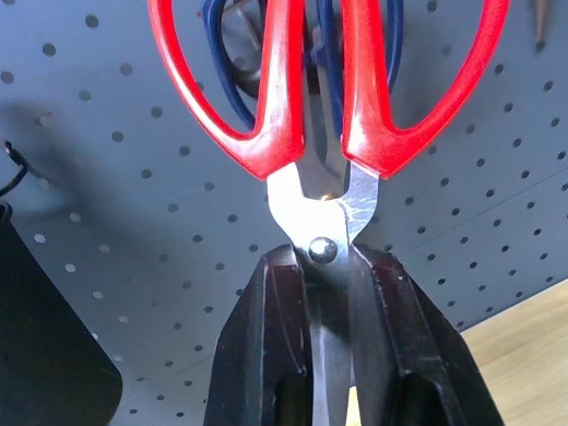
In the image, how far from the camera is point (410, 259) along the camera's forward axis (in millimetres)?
281

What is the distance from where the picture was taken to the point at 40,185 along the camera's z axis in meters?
0.225

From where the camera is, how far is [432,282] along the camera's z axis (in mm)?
293

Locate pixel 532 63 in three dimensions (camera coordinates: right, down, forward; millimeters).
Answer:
(133, -80, 230)

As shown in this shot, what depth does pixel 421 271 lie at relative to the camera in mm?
287

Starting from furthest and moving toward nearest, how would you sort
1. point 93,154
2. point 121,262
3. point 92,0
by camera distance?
1. point 121,262
2. point 93,154
3. point 92,0

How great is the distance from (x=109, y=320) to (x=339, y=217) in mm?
226

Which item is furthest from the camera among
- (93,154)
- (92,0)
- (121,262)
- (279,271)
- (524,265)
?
(524,265)

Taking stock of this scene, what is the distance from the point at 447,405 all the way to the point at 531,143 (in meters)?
0.239

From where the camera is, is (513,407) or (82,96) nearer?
(82,96)

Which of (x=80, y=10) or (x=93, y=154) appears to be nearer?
(x=80, y=10)

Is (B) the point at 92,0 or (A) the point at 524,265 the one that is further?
(A) the point at 524,265

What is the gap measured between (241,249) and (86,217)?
0.088 m

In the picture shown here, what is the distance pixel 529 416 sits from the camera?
25.8cm

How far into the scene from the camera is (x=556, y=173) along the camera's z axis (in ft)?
0.873

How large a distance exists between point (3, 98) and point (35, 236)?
7.6 cm

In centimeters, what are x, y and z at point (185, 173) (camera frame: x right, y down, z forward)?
(-5.3, -2.1, 23.1)

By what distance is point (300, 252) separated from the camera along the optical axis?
0.321 ft

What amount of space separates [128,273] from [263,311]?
0.207 meters

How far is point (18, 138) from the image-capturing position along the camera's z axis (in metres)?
0.212

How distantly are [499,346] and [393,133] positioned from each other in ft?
0.881

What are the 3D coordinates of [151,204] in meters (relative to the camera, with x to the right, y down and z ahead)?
(-0.073, -0.004, 0.237)

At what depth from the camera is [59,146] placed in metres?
0.217
